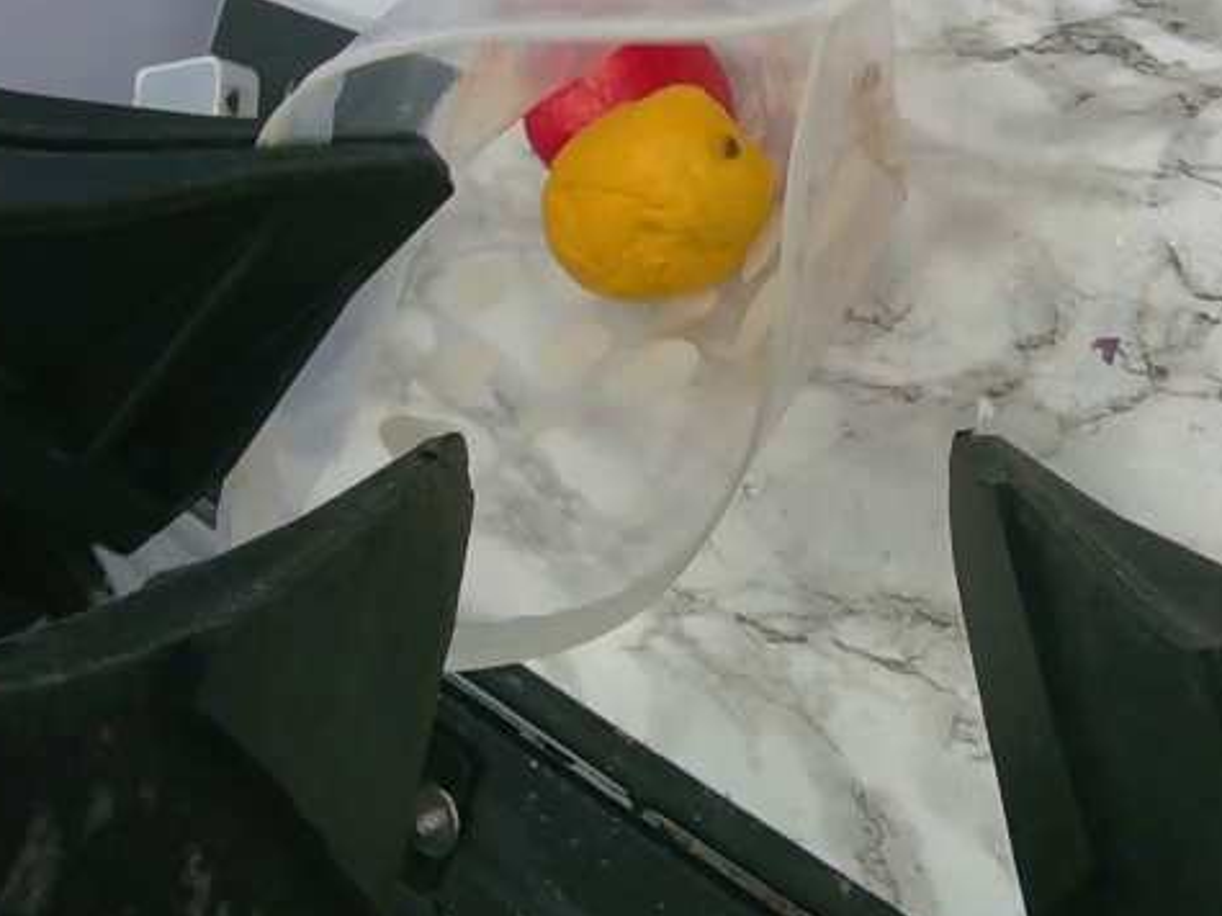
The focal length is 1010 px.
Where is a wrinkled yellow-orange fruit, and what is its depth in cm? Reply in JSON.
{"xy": [657, 201], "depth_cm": 29.9}
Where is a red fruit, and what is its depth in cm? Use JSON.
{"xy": [634, 73], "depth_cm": 34.1}
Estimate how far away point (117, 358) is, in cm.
15.7
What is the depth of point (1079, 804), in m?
0.092
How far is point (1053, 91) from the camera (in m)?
0.347
